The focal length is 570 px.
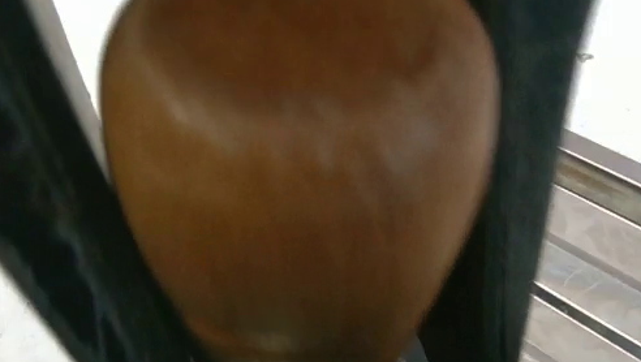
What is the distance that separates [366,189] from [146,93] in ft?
0.057

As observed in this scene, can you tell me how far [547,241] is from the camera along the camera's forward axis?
22.7cm

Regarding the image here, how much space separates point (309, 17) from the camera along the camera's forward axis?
42mm

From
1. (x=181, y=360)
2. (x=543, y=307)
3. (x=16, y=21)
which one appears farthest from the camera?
(x=543, y=307)

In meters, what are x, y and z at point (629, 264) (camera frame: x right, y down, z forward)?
(0.119, 0.032, 0.217)

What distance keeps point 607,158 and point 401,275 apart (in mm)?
229

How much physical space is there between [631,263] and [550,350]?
0.048 meters

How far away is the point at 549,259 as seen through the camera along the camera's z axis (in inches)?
8.77

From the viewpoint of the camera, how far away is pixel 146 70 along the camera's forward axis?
1.61 inches

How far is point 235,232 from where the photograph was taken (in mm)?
43

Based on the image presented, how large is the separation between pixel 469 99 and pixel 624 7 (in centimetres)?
29.5

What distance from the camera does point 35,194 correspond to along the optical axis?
0.043 metres

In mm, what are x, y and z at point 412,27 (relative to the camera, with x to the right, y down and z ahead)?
(7, -11, 44)

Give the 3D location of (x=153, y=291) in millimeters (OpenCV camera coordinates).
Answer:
(-16, 11, 54)

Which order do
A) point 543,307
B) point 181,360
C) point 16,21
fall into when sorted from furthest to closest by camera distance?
point 543,307, point 181,360, point 16,21

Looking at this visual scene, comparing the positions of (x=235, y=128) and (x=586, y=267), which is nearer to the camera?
(x=235, y=128)

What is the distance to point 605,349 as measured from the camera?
0.657ft

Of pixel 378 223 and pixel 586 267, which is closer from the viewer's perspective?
pixel 378 223

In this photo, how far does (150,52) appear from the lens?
4.1 cm

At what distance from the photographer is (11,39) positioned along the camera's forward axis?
3.9 centimetres

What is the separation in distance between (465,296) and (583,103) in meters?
0.230

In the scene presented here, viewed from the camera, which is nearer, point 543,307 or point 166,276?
point 166,276

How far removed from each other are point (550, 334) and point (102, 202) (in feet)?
0.649
